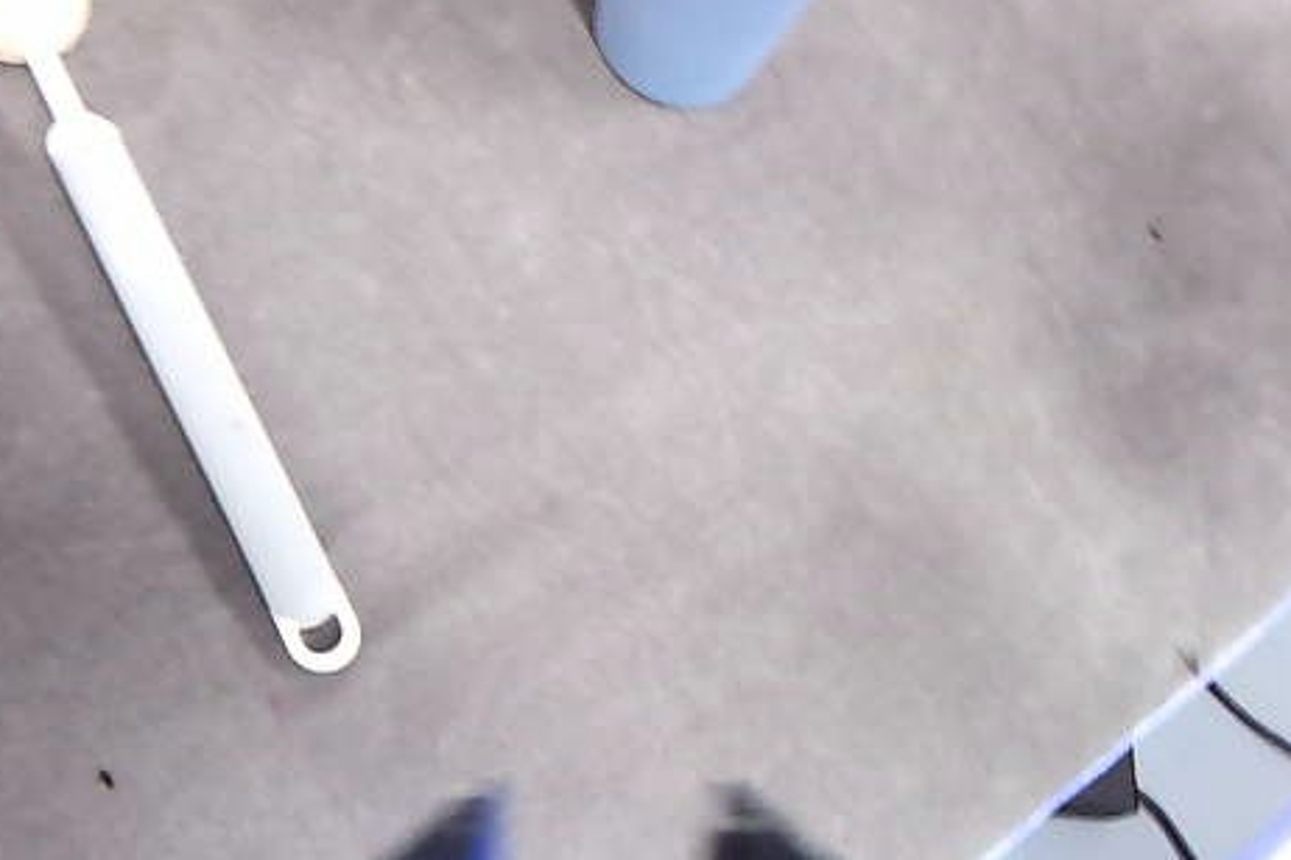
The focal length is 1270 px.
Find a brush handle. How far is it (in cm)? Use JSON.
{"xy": [289, 562], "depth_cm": 32.9}
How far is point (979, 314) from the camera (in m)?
0.43
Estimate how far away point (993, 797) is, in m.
0.37
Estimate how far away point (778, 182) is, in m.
0.43
